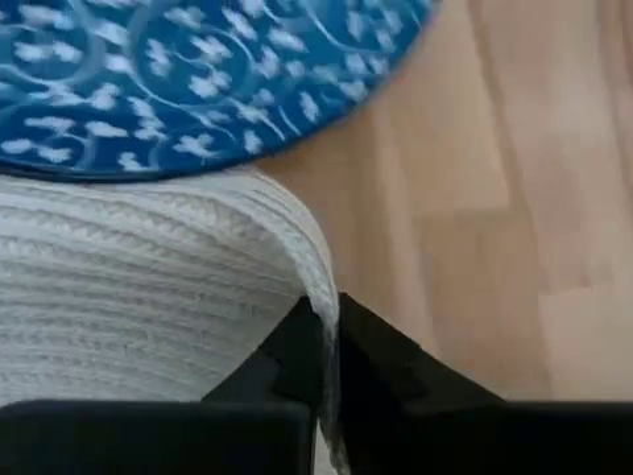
**Question:** The spot at pixel column 549, row 173 or the spot at pixel column 215, row 131: which one is nearer the camera?
**Answer:** spot at pixel column 215, row 131

**Question:** Along the viewing direction, how far away is the spot at pixel column 559, row 255 in m? A rough figure will do.
**Answer:** 0.16

**Question:** What's the 3D distance the spot at pixel column 61, row 213 to the spot at pixel column 529, row 306 in m? A rough figure will do.
**Answer:** 0.15

**Question:** Give me the range from the camera to the spot at pixel column 185, row 122. Answer in m. A rough figure will do.
**Answer:** 0.10

**Question:** Of the spot at pixel column 74, row 239 and the spot at pixel column 529, row 306, which has the smaller depth?
**Answer:** spot at pixel column 74, row 239

**Question:** The spot at pixel column 61, row 213 is less than 0.071 metres from camera, true? Answer yes or no.
**Answer:** No.

